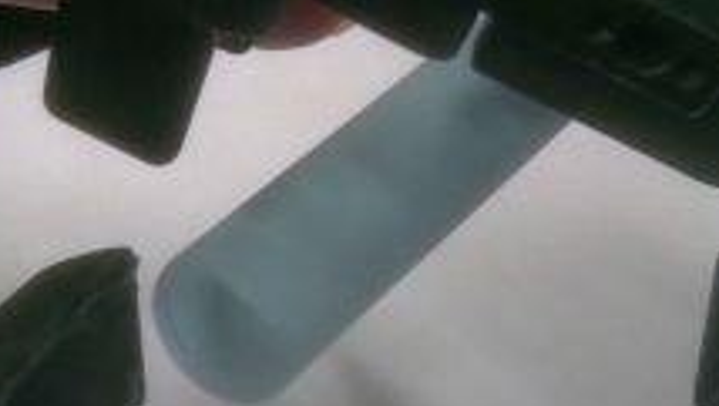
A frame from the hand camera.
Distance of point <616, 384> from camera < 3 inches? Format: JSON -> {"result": false}
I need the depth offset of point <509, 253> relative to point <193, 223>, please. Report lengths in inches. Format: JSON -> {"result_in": -1.5}
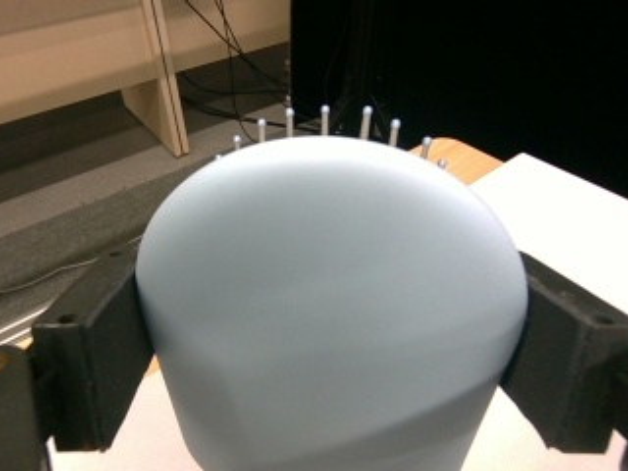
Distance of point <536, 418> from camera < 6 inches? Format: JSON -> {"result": true}
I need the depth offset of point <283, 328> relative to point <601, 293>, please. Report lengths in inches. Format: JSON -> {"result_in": -10.6}
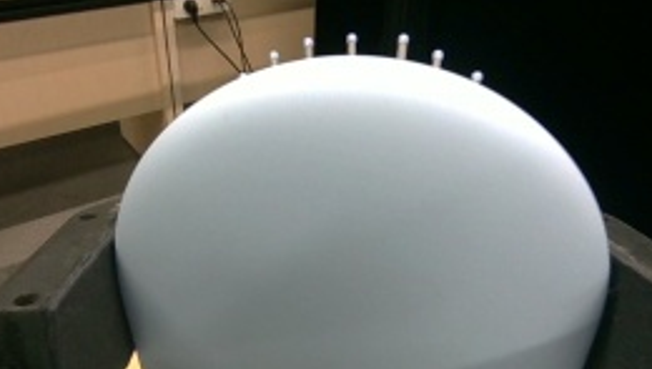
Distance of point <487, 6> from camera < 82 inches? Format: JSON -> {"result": true}
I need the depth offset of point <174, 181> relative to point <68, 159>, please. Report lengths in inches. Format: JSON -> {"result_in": -76.5}
